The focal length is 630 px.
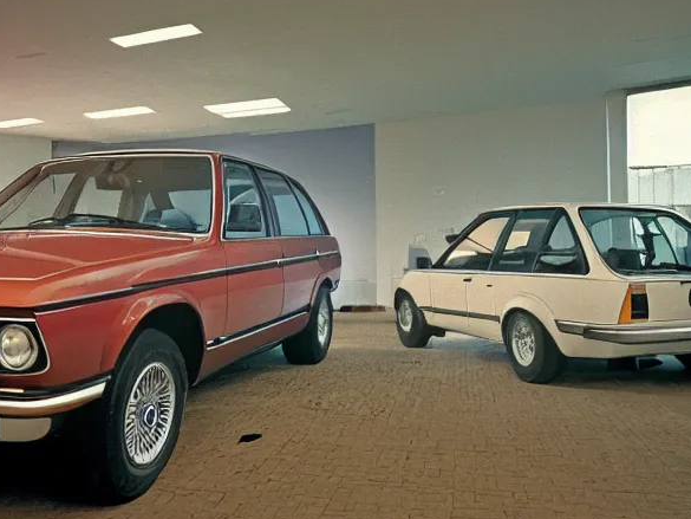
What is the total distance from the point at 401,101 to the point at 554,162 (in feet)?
10.4

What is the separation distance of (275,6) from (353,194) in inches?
293

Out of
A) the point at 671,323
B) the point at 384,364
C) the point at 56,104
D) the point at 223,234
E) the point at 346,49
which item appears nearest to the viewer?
the point at 223,234

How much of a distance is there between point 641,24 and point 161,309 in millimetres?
7172

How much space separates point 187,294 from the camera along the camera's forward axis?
3.30 m

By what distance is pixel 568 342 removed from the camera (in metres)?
4.88

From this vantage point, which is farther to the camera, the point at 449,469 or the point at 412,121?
the point at 412,121

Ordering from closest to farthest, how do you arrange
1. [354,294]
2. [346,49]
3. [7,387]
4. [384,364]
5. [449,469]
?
1. [7,387]
2. [449,469]
3. [384,364]
4. [346,49]
5. [354,294]

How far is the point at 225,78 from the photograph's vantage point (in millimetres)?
9951

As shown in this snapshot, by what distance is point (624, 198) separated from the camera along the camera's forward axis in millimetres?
11375

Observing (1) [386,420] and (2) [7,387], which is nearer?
(2) [7,387]

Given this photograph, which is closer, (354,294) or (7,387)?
(7,387)

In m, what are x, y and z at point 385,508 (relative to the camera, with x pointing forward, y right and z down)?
(2.76, 0.17, 1.08)

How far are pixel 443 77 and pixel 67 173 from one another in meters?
7.10

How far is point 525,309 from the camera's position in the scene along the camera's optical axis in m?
5.22

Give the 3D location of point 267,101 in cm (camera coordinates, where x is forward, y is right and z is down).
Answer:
(1163, -144, -293)

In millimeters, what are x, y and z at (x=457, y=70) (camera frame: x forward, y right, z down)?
(9651, 1707, -2882)

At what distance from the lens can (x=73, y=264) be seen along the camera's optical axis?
2.65 m

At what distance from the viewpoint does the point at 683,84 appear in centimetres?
1068

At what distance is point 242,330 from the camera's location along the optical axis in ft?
13.4

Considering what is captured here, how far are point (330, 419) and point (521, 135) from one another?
31.6 ft

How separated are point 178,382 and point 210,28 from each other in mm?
5666

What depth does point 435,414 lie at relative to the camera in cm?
433
